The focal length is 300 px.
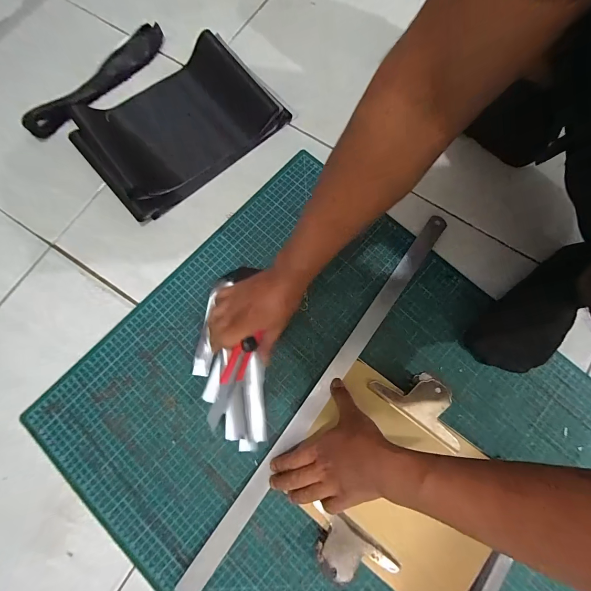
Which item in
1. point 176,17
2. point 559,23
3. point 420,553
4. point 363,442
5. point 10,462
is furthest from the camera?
point 176,17

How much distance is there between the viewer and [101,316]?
0.46 meters

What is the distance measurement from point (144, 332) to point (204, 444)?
0.611ft

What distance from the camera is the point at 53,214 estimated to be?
1.620 feet

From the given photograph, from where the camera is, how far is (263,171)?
0.50 metres

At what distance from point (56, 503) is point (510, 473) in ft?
1.78

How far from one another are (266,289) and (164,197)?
25.9cm

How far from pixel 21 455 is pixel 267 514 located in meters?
0.35

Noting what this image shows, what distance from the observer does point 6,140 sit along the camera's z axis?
518mm

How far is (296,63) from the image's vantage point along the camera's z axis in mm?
545

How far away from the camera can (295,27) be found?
0.57 metres

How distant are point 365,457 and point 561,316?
0.35 metres

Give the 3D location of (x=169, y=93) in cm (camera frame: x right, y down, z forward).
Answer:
(-22.1, -35.6, 52.0)

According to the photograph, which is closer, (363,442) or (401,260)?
(363,442)

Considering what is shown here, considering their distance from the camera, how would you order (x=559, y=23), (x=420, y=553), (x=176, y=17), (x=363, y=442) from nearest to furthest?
1. (x=559, y=23)
2. (x=363, y=442)
3. (x=420, y=553)
4. (x=176, y=17)

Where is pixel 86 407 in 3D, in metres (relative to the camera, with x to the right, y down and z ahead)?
(-0.299, 0.160, 0.423)

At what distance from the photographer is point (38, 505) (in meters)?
0.40

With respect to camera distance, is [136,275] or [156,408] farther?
[136,275]

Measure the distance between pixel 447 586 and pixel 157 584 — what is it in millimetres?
358

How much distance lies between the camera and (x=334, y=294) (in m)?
0.46

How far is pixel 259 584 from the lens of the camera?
37.8 cm

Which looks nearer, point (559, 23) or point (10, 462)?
point (559, 23)

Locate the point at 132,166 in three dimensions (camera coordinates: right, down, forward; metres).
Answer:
(-0.258, -0.204, 0.468)
